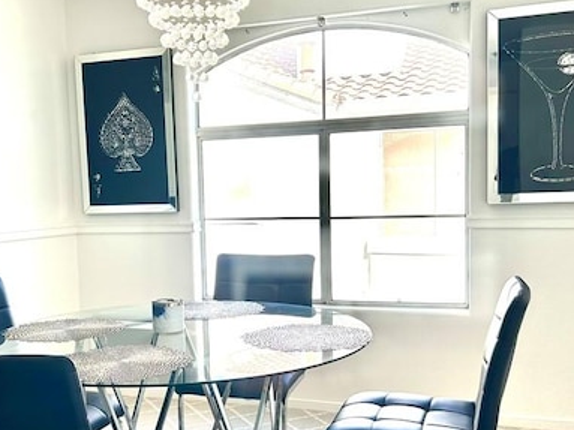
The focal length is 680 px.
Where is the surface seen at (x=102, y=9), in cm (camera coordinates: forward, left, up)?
(413, 113, 125)

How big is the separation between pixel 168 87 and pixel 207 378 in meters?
2.50

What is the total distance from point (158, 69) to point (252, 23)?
24.5 inches

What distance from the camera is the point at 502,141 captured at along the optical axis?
11.5 ft

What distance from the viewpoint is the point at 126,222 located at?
4156 millimetres

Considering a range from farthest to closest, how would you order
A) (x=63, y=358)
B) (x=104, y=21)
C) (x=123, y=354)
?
(x=104, y=21) > (x=123, y=354) > (x=63, y=358)

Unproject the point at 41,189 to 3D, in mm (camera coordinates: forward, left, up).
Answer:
(3971, 1472, 153)

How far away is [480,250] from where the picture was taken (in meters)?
3.58

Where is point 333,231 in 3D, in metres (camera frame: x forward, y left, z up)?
(3.88, -0.26, -0.10)

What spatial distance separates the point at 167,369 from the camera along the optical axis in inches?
75.9

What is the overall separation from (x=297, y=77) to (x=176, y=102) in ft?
2.40

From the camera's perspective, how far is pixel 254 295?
3241mm

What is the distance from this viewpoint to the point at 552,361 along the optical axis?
138 inches

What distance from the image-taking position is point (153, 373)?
188 cm

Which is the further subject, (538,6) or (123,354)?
(538,6)

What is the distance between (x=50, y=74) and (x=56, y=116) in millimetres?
251

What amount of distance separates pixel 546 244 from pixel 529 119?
63cm

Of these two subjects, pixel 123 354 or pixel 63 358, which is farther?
pixel 123 354

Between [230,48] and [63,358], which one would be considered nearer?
[63,358]

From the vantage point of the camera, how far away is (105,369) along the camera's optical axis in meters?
1.93

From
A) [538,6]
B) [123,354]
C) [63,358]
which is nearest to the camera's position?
[63,358]

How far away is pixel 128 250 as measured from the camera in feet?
13.7

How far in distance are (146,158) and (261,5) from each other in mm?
1106
